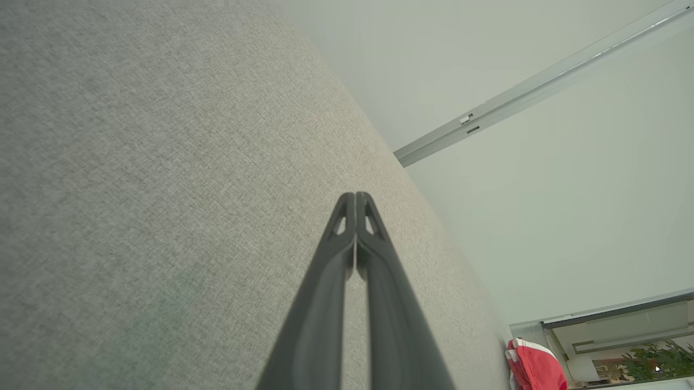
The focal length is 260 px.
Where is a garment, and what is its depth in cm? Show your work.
Position in the image: (534, 368)
Opposite edges: (508, 364), (560, 364)
Span in pixels = 560 - 508 = 52 px
Actual span ≈ 9.2 cm
Depth = focal length * actual span / span in pixels = 260 * 9.2 / 52 = 46.0 cm
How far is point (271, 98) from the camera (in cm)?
24.1
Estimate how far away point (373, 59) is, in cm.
68.6
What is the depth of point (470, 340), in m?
0.371
